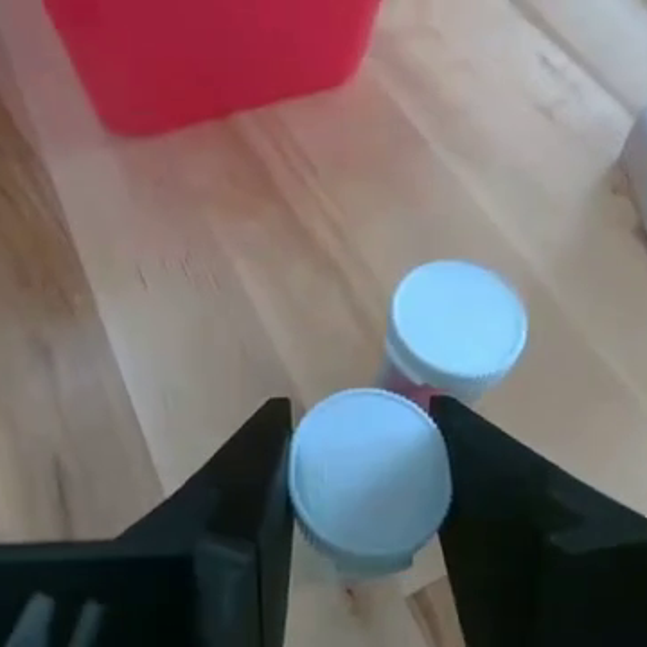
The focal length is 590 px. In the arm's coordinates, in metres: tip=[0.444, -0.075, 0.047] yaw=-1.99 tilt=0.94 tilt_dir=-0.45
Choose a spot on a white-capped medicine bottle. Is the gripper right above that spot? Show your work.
White-capped medicine bottle: at (371, 484)
Spot straight below the gripper: (369, 424)
Error right in the picture: about -0.002 m
Error up in the picture: about -0.016 m
Picture right, in the arm's axes = (cos(yaw), sin(yaw)) = (cos(-1.99), sin(-1.99)) = (-0.407, -0.913)
Picture up, in the arm's axes = (-sin(yaw), cos(yaw)) = (0.913, -0.407)
Move = error right * picture right + error up * picture up = -0.002 * (-0.407, -0.913) + (-0.016) * (0.913, -0.407) = (-0.014, 0.008) m
Target = tip + move = (0.444, -0.075) + (-0.014, 0.008) = (0.430, -0.067) m
Length of the move = sqrt((-0.014)^2 + 0.008^2) = 0.016 m
Lined up (within 0.02 m)? 0.016 < 0.02, so yes
